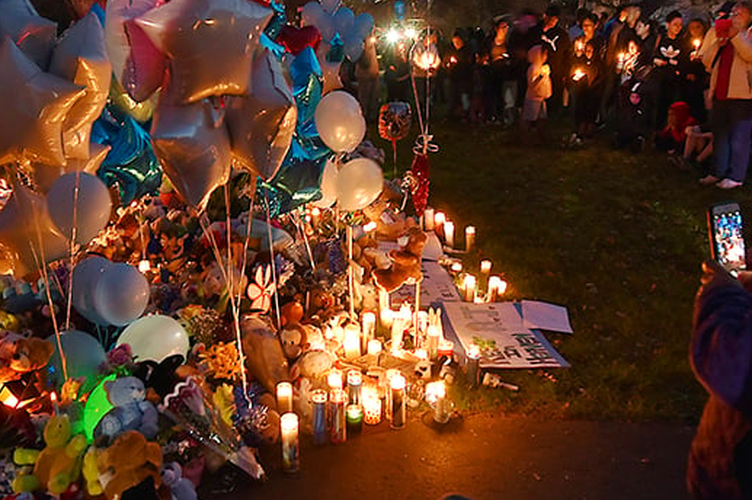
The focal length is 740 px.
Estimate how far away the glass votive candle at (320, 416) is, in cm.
375.8
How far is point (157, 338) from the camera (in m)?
3.803
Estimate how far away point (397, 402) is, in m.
3.945
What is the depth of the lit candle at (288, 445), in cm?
350.4
